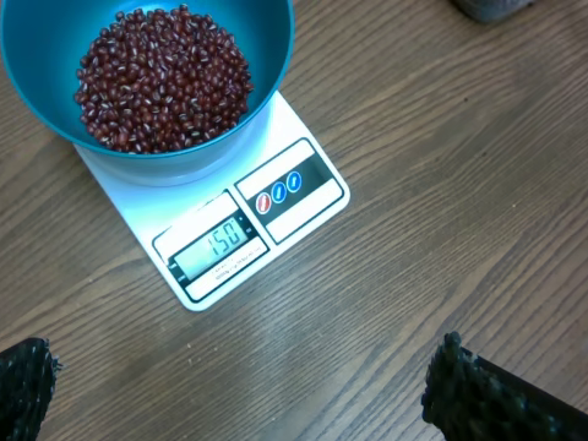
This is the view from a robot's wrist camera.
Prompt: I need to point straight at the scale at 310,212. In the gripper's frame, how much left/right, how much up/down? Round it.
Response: 5 centimeters to the right and 5 centimeters down

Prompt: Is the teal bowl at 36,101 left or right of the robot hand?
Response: Left

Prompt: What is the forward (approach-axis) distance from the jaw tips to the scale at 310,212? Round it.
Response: Approximately 20 centimeters

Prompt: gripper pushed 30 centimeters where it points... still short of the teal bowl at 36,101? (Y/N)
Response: N

